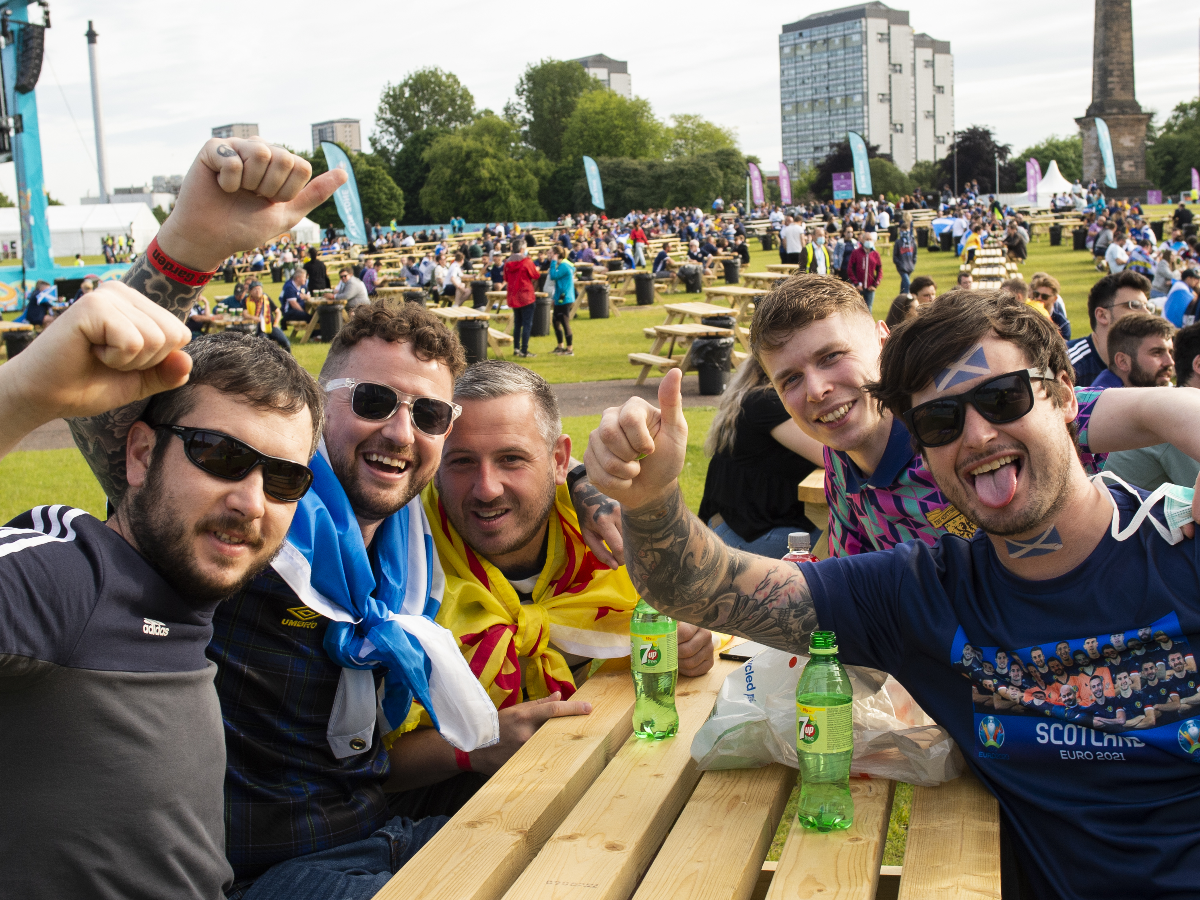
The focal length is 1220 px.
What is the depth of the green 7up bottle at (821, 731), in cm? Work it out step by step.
Edge pixels: (826, 630), (825, 832)
True span ≈ 38.5 cm
Span in the image = sqrt((826 - 825)^2 + (832 - 630)^2) = 202 px
Depth = focal length * true span / span in the image = 1220 * 38.5 / 202 = 232.5 cm
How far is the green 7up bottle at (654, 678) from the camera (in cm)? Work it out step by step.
Edge pixels: (648, 604), (650, 739)
True span ≈ 32.8 cm
Span in the image = sqrt((650 - 648)^2 + (739 - 604)^2) = 135 px
Depth = focal length * true span / span in the image = 1220 * 32.8 / 135 = 296.4 cm
